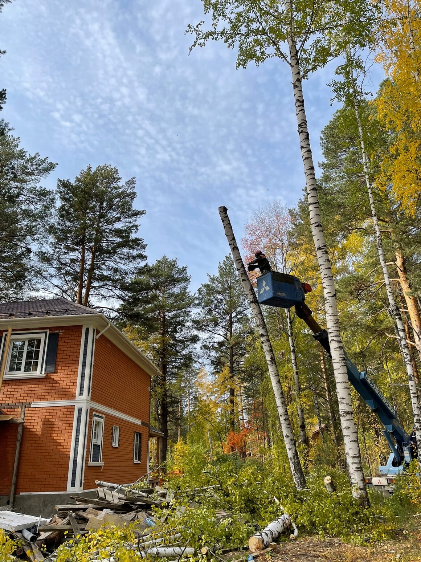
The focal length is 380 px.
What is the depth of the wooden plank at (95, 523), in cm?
700.8
